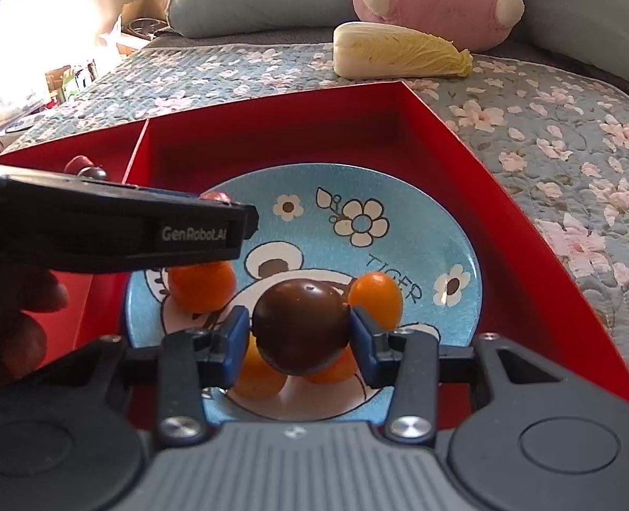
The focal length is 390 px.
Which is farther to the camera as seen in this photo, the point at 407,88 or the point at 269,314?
the point at 407,88

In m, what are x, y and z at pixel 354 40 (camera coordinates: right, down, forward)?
(0.057, -0.286, 0.469)

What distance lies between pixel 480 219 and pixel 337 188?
0.351 ft

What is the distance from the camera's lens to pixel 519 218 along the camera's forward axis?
0.194 m

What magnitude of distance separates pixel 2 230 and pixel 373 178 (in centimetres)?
24.3

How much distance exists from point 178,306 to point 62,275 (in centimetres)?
12.1

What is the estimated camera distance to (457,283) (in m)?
0.215

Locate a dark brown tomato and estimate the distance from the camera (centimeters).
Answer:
(300, 327), 12.2 centimeters

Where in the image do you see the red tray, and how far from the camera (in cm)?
(475, 168), 23.2 cm

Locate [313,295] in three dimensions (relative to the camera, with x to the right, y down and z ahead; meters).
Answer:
(0.000, 0.013, 0.127)

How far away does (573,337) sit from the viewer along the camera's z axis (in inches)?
6.20

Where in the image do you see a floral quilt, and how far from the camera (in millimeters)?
[581,157], 342 millimeters

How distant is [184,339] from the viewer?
91 mm

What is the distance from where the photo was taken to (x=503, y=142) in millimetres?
367

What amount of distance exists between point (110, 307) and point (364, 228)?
17.5 centimetres

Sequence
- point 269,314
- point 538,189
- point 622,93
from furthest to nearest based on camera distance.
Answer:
point 622,93 → point 538,189 → point 269,314

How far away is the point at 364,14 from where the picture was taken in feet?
1.943

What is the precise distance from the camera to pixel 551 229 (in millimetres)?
271

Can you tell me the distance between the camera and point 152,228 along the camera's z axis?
9.6cm

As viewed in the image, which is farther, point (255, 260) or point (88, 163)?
point (88, 163)
